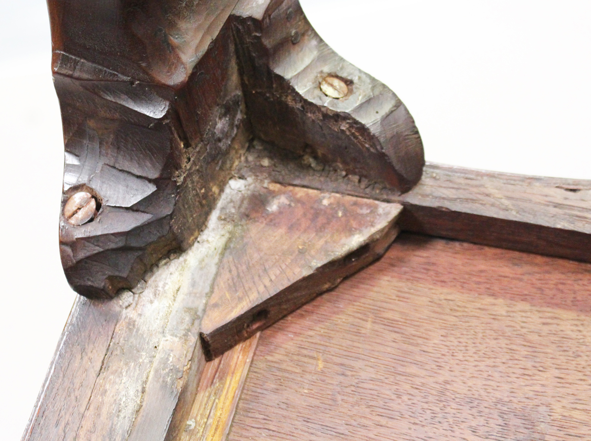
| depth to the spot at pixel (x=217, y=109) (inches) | 12.9 |
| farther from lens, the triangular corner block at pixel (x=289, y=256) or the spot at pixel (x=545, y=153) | spot at pixel (x=545, y=153) |
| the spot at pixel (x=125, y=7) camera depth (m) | 0.294 |
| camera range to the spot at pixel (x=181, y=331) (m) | 0.317 |
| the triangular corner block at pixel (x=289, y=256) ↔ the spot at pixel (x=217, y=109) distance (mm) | 54 |
